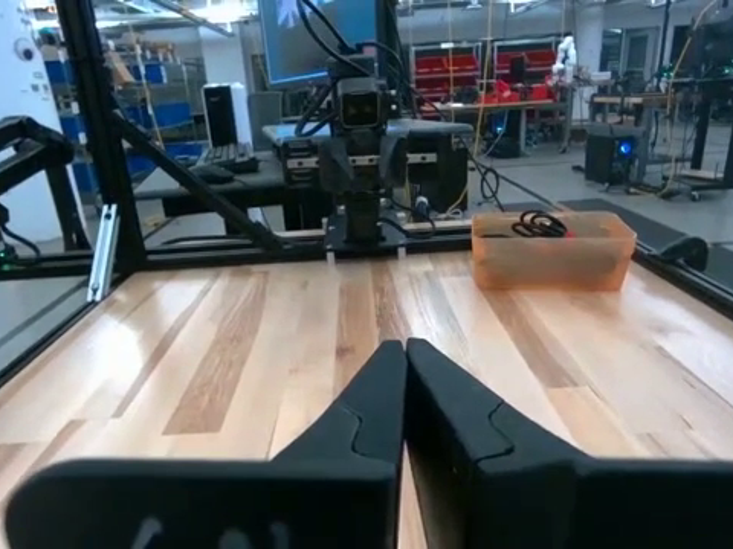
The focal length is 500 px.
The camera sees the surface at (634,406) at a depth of 0.392 m.
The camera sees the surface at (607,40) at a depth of 4.282 m.
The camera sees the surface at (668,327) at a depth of 0.511 m.
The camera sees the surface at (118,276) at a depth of 0.745 m.
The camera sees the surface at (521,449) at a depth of 0.061 m.
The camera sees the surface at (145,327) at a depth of 0.578 m.
